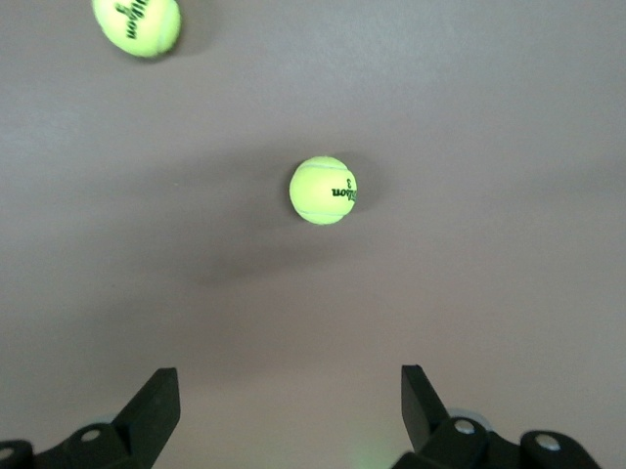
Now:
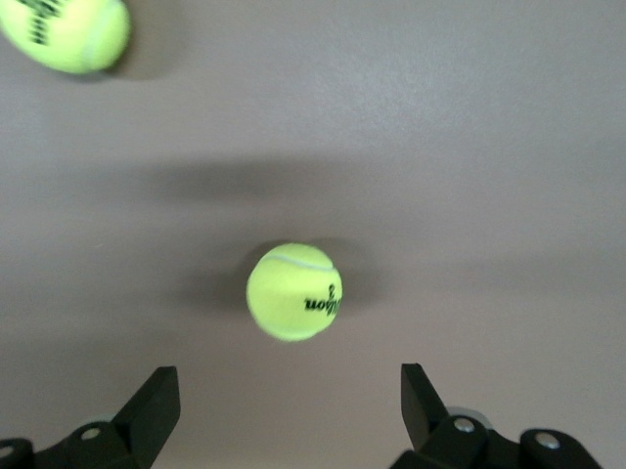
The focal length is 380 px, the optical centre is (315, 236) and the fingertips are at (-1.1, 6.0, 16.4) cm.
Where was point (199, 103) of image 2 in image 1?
[234, 65]
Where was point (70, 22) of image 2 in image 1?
[150, 20]
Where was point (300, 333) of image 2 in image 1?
[330, 217]
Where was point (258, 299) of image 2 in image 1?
[298, 193]
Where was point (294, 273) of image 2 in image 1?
[321, 172]
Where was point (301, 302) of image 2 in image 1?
[329, 190]
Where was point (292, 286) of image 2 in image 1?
[321, 181]
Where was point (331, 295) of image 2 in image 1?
[349, 186]
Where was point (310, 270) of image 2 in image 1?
[332, 169]
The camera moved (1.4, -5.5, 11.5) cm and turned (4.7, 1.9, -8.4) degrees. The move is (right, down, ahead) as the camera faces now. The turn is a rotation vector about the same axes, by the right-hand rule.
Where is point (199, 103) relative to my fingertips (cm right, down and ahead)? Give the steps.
Same point in image 1: (234, 65)
Lens distortion: small
Without the rotation = (234, 65) rotated by (-4.7, -1.9, 8.4) degrees = (247, 90)
Parallax in x = 247 - 199 = 48 px
Pixels from centre = 247 - 315 = -68 px
Depth = (focal length * move right - pixels from centre * move ahead) / parallax = (380 * 1.4 - (-68) * 11.5) / 48 = (532 - (-782)) / 48 = 1314 / 48 = 27.4 cm
Right of the camera = (x - centre x) * depth / focal length = (199 - 315) * 27.4 / 380 = -8.4 cm
Down from the camera = (y - centre y) * depth / focal length = (103 - 236) * 27.4 / 380 = -9.6 cm
Offset = (right, down, depth) - fingertips = (-8.4, -9.6, 27.4) - (-1.1, 6.0, 16.4) = (-7.3, -15.6, 11.0) cm
Would the fingertips close on that exact spot? no
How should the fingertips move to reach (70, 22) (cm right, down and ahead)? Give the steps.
Same point in image 1: (150, 20)
Lens distortion: small
Without the rotation = (150, 20) rotated by (-4.7, -1.9, 8.4) degrees = (173, 35)
Parallax in x = 173 - 70 = 103 px
Pixels from centre = 173 - 315 = -142 px
Depth = (focal length * move right - pixels from centre * move ahead) / parallax = (380 * 1.4 - (-142) * 11.5) / 103 = (532 - (-1633)) / 103 = 2165 / 103 = 21.0 cm
Right of the camera ~ -13.7 cm
Down from the camera ~ -12.0 cm
Offset = (right, down, depth) - fingertips = (-13.7, -12.0, 21.0) - (-1.1, 6.0, 16.4) = (-12.6, -18.0, 4.6) cm
Would the fingertips close on that exact spot? no
